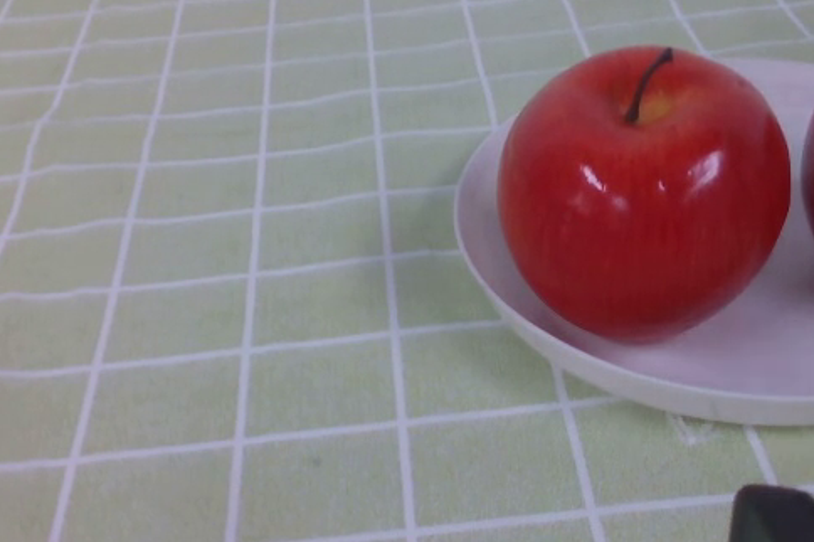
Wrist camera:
For the apple at 646,164, the width is 81 millimetres.
A string stretched from the white plate at 806,350 to the apple at 646,164 would measure 84 millimetres.
